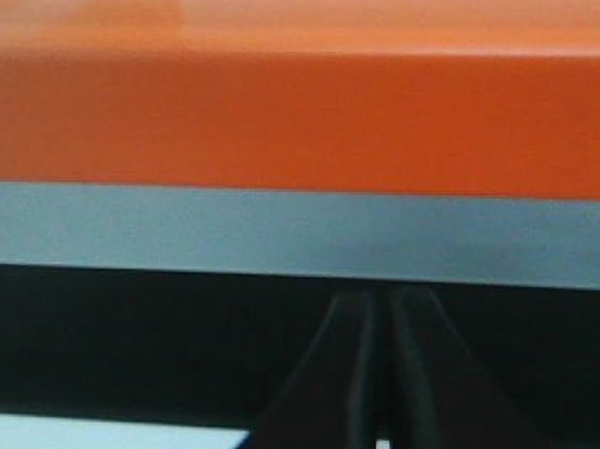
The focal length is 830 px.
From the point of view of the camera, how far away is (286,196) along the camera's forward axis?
16.5cm

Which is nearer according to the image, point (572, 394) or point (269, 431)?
point (269, 431)

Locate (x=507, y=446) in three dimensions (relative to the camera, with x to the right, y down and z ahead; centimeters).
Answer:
(2.0, 2.1, 7.9)

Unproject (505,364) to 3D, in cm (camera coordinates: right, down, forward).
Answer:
(4.2, 2.8, 16.9)

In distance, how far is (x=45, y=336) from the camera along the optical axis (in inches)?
7.90

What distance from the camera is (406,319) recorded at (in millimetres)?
106

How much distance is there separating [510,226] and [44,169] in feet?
0.27

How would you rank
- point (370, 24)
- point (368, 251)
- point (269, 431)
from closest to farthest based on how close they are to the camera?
point (269, 431), point (370, 24), point (368, 251)

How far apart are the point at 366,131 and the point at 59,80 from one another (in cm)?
4.1

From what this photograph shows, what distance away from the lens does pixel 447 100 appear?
0.335 feet

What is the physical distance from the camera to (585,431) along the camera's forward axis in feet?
0.58

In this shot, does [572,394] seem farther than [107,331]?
No

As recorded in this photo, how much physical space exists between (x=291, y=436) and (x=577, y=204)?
9.0cm

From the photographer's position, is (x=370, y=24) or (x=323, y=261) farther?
(x=323, y=261)

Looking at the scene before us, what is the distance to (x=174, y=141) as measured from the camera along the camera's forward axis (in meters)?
0.11

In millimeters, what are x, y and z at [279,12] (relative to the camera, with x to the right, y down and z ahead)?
(-3, -28, 108)

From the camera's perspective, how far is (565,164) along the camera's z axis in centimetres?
10.5

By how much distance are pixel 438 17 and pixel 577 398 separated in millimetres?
104

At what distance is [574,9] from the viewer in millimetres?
101

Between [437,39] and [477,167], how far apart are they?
19 mm

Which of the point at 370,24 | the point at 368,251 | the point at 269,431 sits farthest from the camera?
the point at 368,251

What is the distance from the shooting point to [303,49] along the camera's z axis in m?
0.10

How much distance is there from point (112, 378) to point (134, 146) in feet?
0.32
